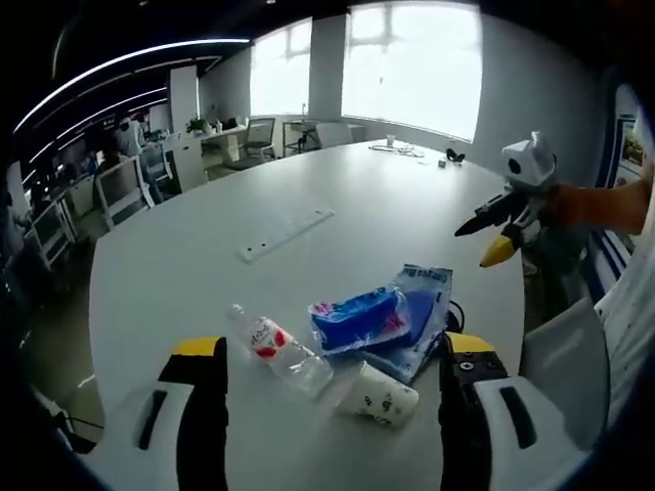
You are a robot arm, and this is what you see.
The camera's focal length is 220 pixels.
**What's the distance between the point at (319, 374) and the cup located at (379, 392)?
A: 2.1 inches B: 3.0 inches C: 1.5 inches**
B

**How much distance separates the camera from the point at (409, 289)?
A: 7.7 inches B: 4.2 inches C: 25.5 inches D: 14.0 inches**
D

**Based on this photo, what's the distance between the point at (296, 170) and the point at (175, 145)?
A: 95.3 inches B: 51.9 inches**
A

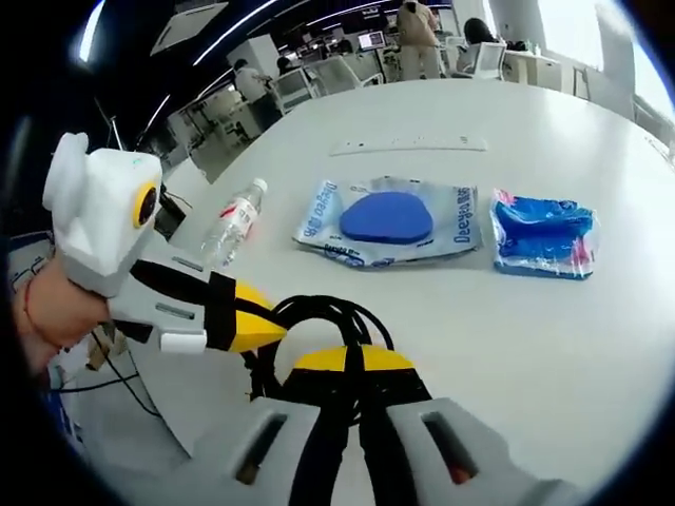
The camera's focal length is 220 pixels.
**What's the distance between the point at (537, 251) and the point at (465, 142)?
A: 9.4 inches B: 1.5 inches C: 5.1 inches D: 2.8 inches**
A

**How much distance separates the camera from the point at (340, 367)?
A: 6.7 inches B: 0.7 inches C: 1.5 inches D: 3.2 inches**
D

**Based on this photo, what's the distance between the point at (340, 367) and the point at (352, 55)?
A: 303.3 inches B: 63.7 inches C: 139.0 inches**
C

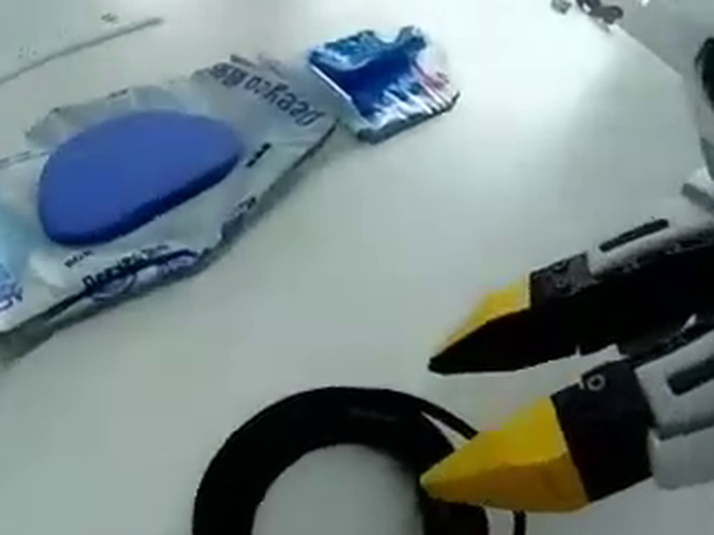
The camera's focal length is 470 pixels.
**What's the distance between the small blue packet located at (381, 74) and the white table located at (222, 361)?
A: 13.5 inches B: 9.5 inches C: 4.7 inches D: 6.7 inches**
B

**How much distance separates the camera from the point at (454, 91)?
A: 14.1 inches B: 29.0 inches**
A

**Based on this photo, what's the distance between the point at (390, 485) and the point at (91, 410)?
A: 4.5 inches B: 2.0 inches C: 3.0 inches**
A

